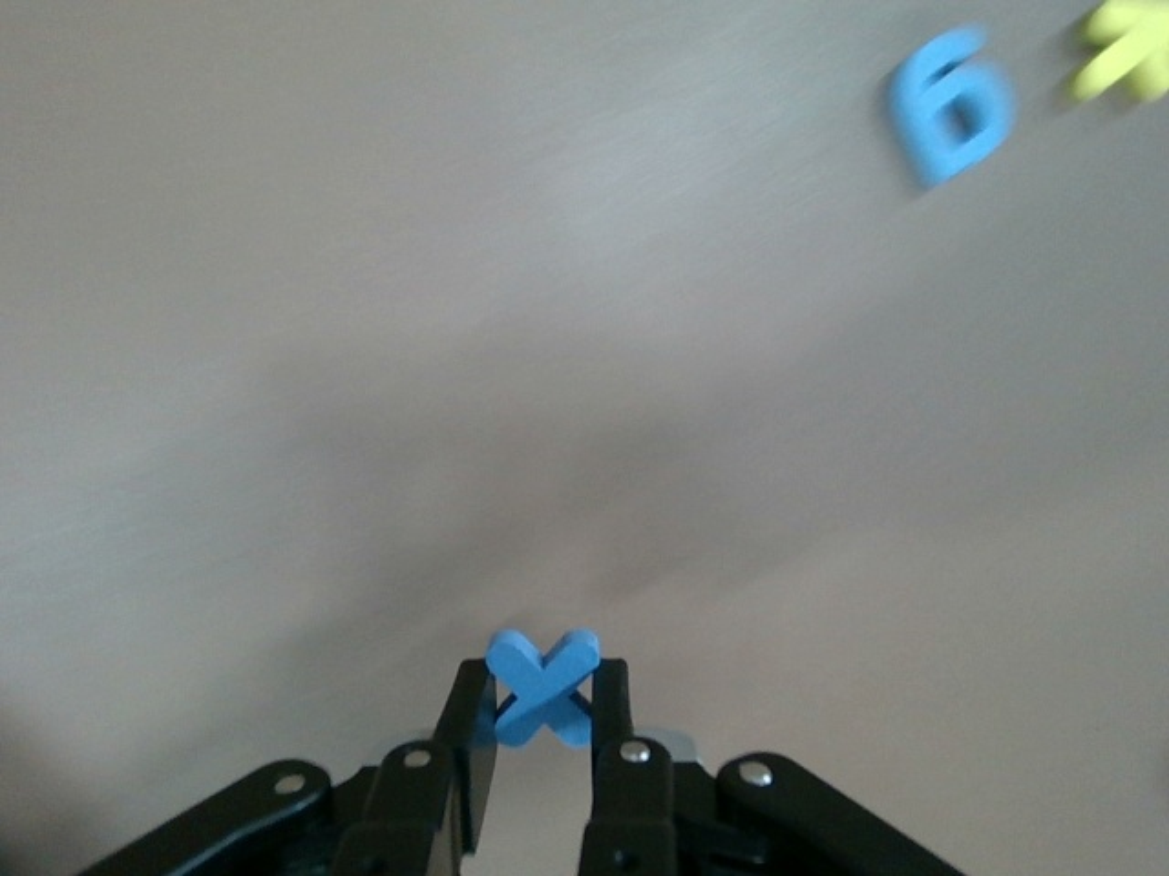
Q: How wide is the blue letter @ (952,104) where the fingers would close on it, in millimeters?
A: Maybe 32 millimeters.
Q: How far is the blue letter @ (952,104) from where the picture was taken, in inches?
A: Roughly 7.3 inches.
